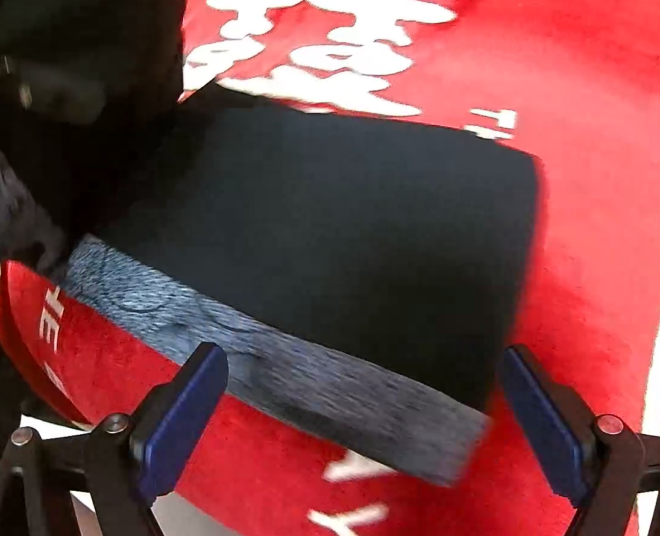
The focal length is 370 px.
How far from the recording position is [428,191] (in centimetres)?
18.4

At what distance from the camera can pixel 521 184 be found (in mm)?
177

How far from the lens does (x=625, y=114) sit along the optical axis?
27.1 centimetres

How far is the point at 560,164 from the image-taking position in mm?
226

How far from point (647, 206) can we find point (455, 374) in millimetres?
213

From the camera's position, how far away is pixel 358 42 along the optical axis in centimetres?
36.5

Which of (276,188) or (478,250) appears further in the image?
(276,188)

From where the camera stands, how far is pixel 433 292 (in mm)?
162

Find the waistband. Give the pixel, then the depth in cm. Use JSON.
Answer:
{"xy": [269, 363], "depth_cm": 15.3}

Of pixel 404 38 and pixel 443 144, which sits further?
pixel 404 38

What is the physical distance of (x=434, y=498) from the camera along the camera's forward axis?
15.0 centimetres

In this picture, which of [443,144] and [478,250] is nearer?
[478,250]

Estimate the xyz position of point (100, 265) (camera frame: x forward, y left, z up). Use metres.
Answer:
(0.193, 0.137, -0.001)

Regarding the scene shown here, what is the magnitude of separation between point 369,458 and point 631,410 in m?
0.143

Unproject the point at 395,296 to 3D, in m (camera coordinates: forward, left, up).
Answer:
(0.163, -0.029, -0.013)

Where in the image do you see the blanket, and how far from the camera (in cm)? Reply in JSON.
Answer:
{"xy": [600, 103], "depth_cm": 27.7}

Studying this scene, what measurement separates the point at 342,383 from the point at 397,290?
49mm

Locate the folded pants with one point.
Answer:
(330, 224)

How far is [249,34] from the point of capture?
0.434 m

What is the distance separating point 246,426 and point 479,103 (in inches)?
11.66
